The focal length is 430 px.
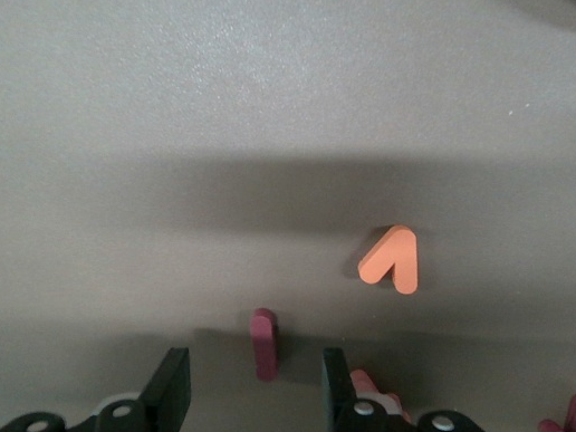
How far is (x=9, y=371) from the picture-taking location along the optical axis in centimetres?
17.9

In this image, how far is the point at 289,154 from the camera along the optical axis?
16.2 centimetres

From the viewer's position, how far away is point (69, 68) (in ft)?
0.51

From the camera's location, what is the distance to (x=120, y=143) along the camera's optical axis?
160 millimetres

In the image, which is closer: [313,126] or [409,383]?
[313,126]

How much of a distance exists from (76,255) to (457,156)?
15.2cm

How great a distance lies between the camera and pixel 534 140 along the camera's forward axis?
6.31 inches

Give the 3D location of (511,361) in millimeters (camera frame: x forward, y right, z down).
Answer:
(179, 92, 59)

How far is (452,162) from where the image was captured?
0.16 meters

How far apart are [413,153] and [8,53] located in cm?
15.3

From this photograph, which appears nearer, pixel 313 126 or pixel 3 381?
pixel 313 126

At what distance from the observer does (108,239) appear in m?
0.17

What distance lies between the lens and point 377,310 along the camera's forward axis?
174 mm

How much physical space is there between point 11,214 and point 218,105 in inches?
3.61

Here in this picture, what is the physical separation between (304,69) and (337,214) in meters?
0.06

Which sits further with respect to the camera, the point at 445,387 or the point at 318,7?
the point at 445,387

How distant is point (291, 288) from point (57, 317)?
96 millimetres

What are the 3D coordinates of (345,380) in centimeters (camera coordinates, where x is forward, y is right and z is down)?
(13.5, 1.8, 5.1)

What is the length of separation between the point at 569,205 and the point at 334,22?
0.369 ft

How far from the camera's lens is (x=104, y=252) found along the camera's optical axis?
169 mm

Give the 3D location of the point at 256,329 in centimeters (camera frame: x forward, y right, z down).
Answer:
(17.0, -1.2, 4.4)
